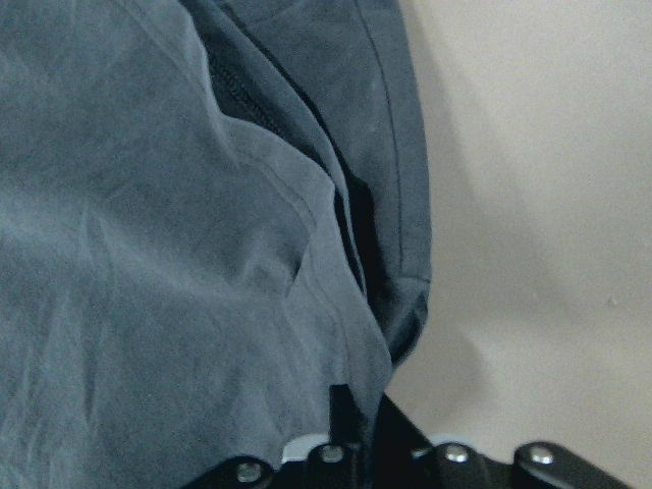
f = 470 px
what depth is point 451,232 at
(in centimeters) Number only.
21
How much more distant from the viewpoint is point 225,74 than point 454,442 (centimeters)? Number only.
12
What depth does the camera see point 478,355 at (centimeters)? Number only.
21
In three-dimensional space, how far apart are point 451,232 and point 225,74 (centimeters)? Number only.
13
